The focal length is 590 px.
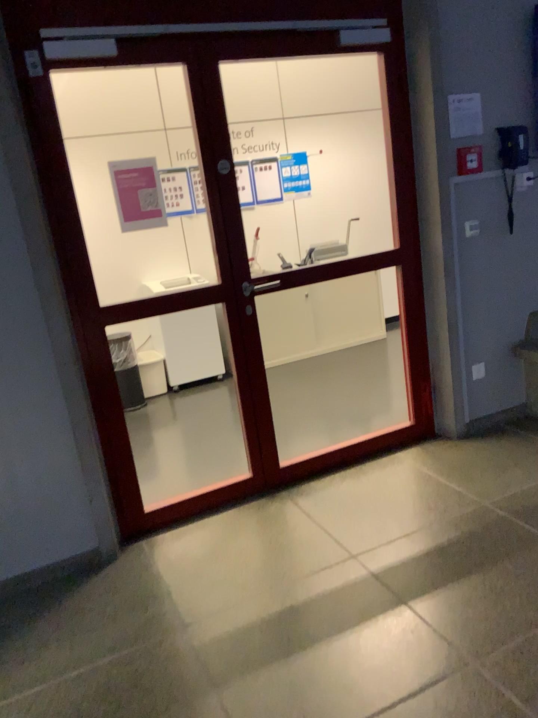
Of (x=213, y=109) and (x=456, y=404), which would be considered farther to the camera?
(x=456, y=404)

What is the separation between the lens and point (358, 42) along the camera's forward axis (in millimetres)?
2789

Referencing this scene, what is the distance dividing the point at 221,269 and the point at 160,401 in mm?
2349

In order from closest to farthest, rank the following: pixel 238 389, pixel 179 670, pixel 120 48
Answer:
pixel 179 670 < pixel 120 48 < pixel 238 389

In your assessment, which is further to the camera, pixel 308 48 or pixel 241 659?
pixel 308 48

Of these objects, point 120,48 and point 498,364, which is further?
point 498,364

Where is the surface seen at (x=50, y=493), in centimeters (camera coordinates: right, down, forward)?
(-92, 60, 251)

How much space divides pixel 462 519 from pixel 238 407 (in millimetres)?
1136

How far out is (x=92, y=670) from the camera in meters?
2.00

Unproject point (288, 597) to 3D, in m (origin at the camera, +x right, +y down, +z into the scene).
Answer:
(0.08, 0.93, 2.23)

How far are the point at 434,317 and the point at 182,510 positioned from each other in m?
1.66

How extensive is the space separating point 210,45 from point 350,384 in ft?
9.04

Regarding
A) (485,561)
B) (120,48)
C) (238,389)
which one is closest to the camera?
(485,561)

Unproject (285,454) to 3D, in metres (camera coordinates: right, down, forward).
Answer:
(0.10, 0.59, 3.38)

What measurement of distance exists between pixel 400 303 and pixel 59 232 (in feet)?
5.93

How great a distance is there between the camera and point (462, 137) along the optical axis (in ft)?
10.0

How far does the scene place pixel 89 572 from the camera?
2.56 m

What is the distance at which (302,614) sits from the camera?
83.6 inches

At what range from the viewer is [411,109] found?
2.98 metres

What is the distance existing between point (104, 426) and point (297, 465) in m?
1.02

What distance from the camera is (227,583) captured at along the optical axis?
236 centimetres

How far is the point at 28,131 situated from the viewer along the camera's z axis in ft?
7.46

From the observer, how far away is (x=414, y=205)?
3096 millimetres
